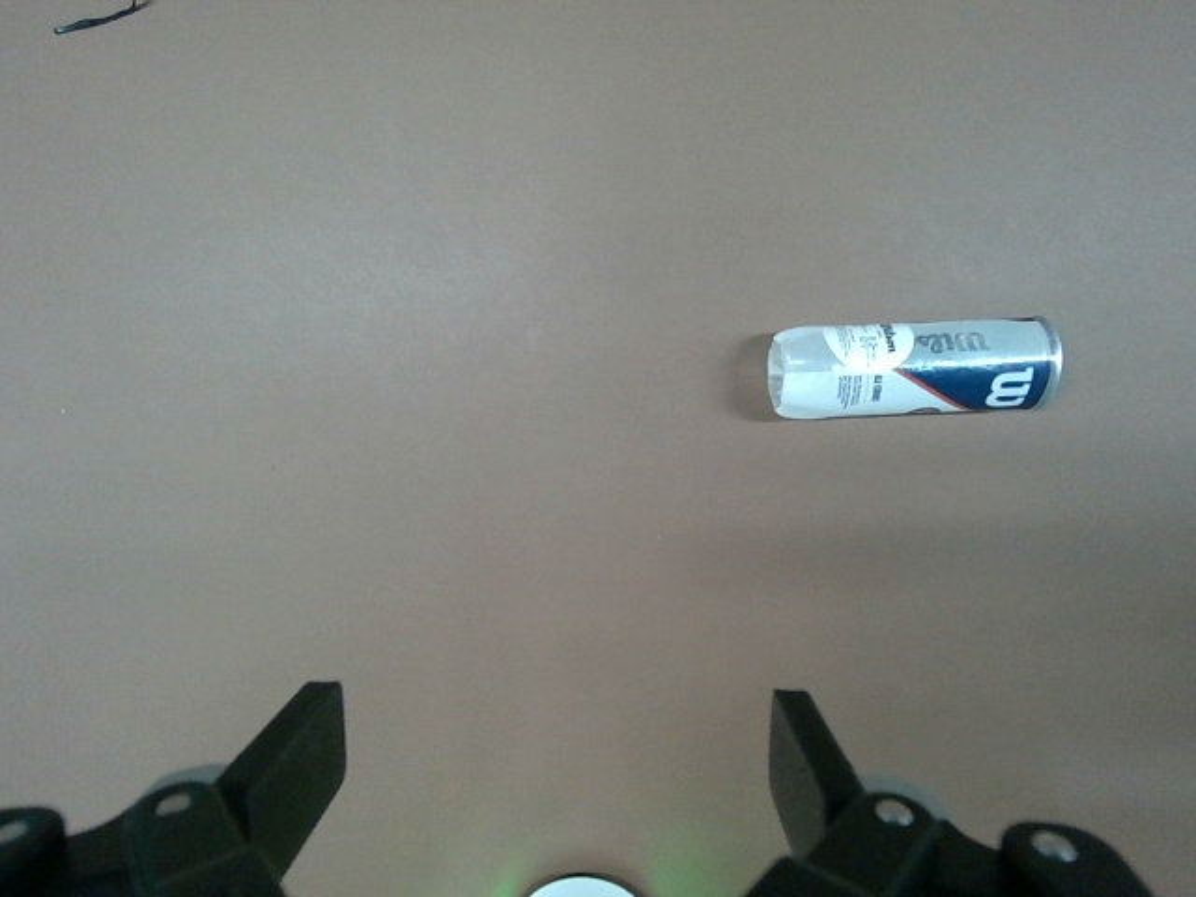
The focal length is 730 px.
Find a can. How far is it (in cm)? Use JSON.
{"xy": [1002, 363], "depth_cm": 55.6}
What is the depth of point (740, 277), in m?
0.623
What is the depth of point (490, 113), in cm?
60.7
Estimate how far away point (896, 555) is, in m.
0.655
